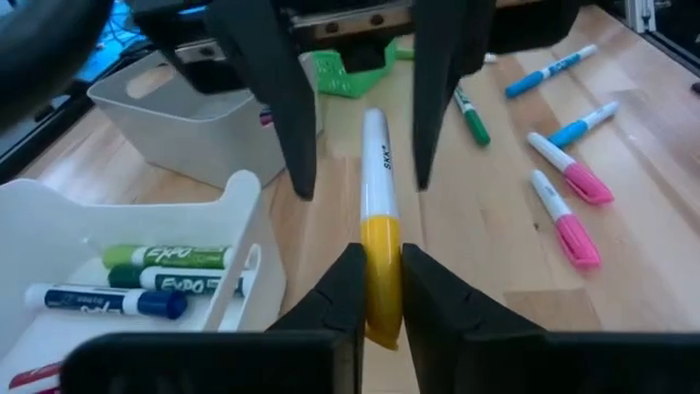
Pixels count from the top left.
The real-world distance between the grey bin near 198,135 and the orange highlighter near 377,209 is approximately 204 mm.
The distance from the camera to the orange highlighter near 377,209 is 109 mm.
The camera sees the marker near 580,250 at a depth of 213 mm.
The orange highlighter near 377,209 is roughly 11 mm across.
